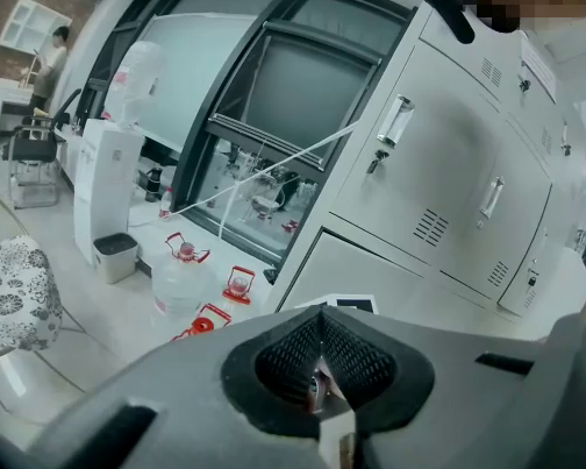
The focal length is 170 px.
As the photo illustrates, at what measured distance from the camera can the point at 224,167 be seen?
4.200 feet

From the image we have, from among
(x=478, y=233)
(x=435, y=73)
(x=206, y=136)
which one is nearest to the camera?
(x=435, y=73)

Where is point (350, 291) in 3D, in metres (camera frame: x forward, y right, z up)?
(0.365, 0.123, -0.127)

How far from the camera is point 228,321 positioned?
1.904ft

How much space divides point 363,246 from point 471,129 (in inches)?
14.14

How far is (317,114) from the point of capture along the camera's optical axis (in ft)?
3.183

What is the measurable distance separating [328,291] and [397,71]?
49.1 cm

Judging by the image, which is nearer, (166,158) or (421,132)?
(421,132)

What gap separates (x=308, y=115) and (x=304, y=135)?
138mm

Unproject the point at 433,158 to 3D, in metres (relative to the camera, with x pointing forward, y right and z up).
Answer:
(0.262, 0.274, 0.147)

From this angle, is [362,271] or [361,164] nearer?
[361,164]

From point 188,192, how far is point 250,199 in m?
0.497

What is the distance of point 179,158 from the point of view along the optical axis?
1.080 metres

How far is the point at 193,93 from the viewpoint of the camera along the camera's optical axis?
1020mm

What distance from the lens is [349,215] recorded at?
12.76 inches

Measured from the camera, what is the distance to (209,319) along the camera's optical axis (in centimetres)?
51.0

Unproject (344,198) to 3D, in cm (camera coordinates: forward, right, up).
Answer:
(31.7, 9.7, 6.8)

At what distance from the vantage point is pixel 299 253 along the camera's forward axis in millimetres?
363

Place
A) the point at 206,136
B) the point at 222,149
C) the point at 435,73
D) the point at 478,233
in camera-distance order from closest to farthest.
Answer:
the point at 435,73 → the point at 478,233 → the point at 206,136 → the point at 222,149

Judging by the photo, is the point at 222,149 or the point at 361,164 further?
the point at 222,149

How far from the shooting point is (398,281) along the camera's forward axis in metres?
0.341

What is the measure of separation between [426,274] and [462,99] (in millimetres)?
405

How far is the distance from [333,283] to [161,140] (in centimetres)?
168.1
